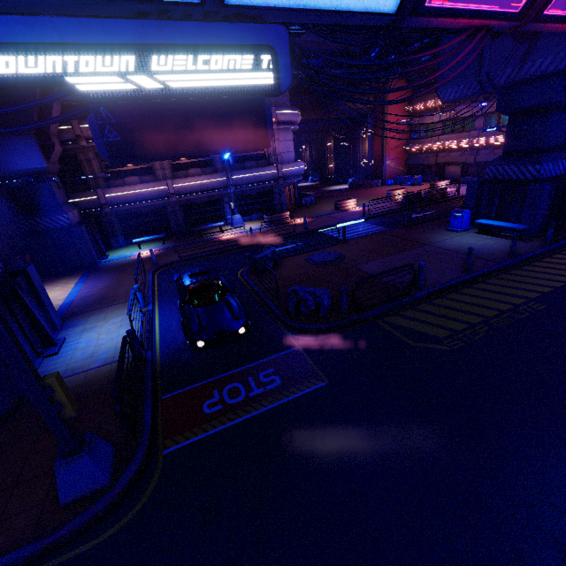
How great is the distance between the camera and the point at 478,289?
11.1 metres

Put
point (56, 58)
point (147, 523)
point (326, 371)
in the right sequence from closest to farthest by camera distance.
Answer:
point (56, 58), point (147, 523), point (326, 371)

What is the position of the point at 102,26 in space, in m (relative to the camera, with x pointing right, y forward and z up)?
(-2.28, 3.57, 3.23)

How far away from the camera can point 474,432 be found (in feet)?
19.1

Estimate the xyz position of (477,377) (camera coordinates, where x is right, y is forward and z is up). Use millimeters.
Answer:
(4901, 7145, -2378)

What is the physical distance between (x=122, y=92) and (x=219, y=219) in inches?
927

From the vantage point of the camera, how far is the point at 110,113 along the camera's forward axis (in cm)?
387

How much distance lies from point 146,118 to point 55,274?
19.5 m

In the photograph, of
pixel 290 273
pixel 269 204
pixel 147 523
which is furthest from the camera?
pixel 269 204

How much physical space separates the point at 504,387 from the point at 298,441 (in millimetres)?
5080

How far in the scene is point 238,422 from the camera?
22.1 ft

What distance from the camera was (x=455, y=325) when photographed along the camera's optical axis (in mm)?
9148

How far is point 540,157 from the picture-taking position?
562 inches

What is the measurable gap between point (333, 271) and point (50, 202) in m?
18.5

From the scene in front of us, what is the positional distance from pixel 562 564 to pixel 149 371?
9.23 m

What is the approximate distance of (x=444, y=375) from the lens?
7320 mm

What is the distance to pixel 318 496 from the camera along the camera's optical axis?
5.09 meters

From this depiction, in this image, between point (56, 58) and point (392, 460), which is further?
point (392, 460)

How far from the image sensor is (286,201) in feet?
96.2

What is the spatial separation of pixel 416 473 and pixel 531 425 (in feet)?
9.07

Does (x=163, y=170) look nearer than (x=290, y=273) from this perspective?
No

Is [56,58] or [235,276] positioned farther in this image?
[235,276]

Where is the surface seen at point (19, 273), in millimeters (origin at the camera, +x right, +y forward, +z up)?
(-9627, 10320, 339)
